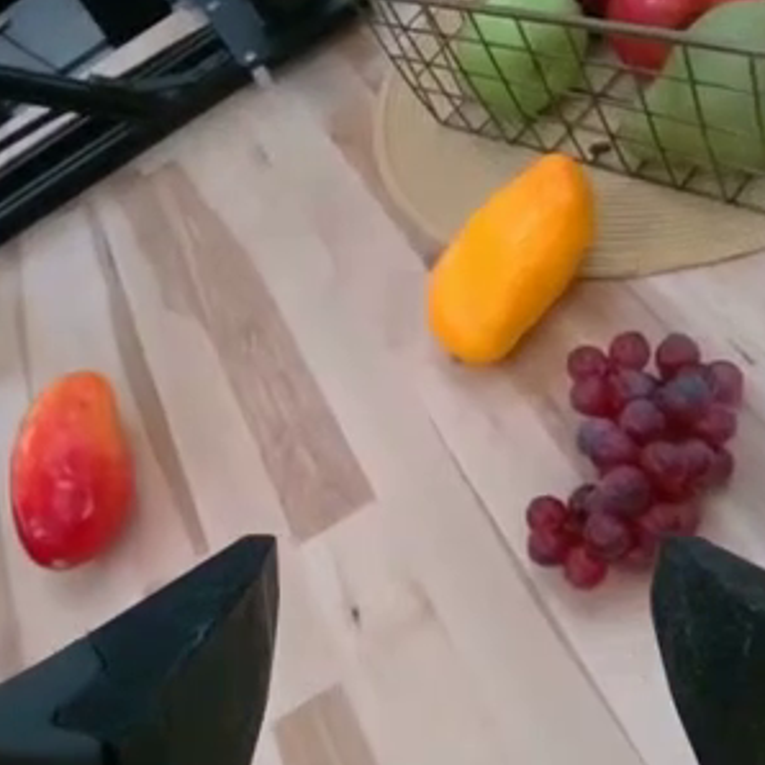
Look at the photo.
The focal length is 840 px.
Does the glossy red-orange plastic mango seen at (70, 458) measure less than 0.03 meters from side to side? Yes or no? no
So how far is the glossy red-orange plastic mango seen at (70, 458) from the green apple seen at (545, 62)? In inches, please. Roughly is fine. approximately 14 inches
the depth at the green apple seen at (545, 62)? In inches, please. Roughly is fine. approximately 19 inches
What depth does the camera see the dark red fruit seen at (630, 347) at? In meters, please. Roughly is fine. approximately 0.37 meters
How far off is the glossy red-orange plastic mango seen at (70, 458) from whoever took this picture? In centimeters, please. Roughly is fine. approximately 45 centimeters
